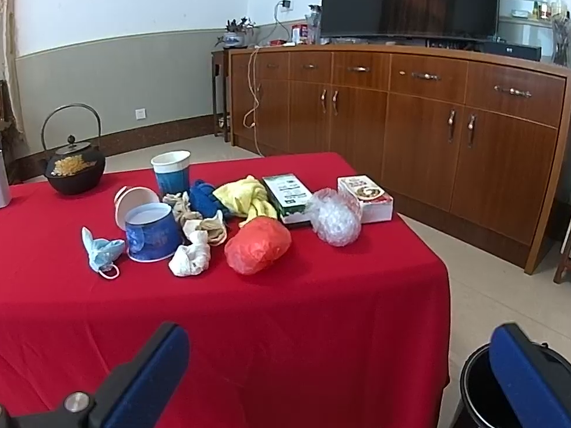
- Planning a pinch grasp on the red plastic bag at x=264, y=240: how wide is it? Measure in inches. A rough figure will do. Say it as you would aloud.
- three inches
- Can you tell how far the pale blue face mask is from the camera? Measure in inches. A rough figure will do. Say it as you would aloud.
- fifteen inches
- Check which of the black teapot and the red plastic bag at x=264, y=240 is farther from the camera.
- the black teapot
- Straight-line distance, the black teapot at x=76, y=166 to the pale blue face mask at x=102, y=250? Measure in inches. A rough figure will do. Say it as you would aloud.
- fourteen inches
